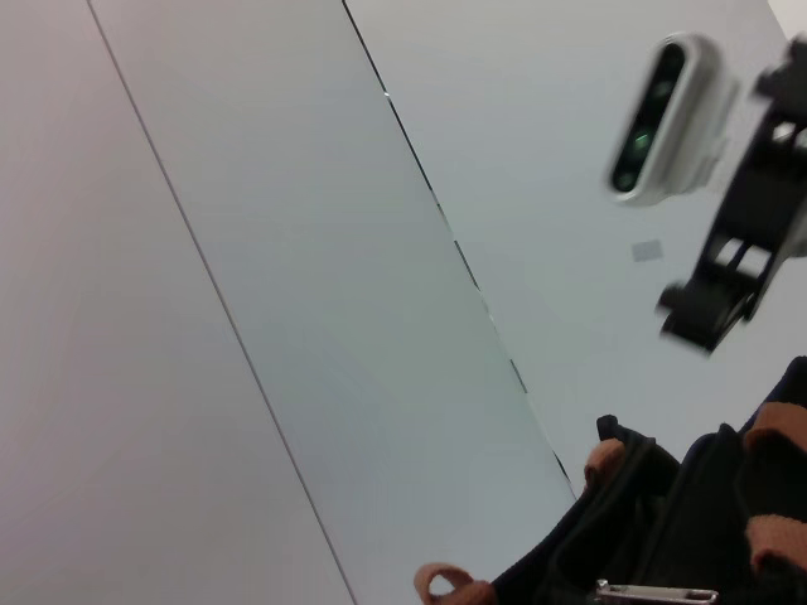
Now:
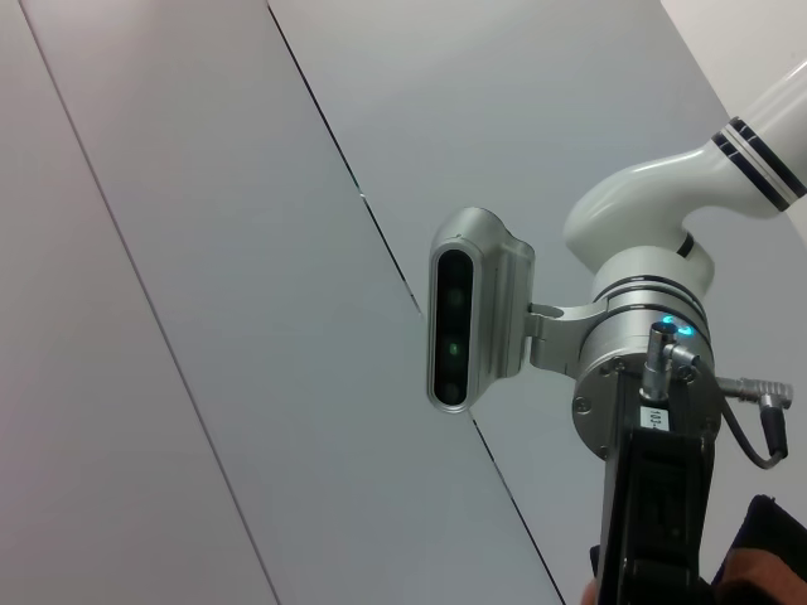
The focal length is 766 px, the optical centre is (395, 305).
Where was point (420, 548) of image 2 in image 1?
[438, 435]
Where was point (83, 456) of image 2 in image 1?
[112, 334]
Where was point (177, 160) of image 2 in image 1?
[195, 43]
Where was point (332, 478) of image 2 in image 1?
[353, 366]
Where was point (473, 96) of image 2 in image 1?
out of view
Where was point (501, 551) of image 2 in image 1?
[516, 441]
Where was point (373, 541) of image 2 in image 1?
[393, 426]
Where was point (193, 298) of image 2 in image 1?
[215, 185]
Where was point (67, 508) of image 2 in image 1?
[98, 382]
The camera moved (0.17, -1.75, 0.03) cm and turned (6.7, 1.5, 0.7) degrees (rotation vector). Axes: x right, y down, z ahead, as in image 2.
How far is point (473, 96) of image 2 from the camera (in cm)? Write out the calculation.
Same point in image 1: out of view, so can't triangulate
Depth by eye ≈ 97.6 cm
